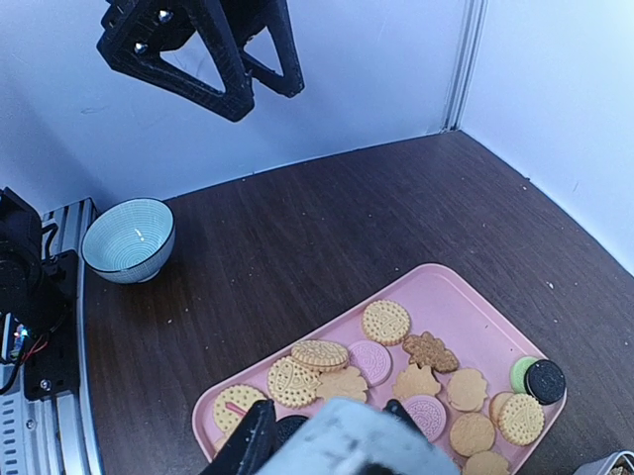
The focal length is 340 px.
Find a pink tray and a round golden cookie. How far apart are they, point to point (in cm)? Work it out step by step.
Pink tray: at (443, 306), depth ≈ 33.4 cm
Round golden cookie: at (386, 322), depth ≈ 31.0 cm
Offset in the image plane ≈ 6.6 cm
Depth offset = 33.4 - 31.0 = 2.4 cm
Total distance = √(offset in the image plane² + depth offset²) = √(6.6² + 2.4²) = 7.0 cm
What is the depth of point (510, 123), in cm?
55.3
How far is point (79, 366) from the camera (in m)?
0.26
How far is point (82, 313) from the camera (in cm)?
30.5
